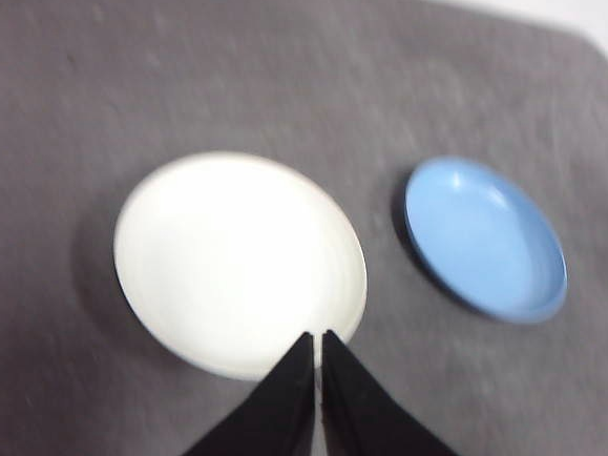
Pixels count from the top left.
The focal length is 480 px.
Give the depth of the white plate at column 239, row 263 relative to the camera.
39.6cm
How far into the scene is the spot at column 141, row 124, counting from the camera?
43.8cm
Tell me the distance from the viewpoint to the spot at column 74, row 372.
30.9cm
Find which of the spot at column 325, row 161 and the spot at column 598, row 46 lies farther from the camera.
the spot at column 598, row 46
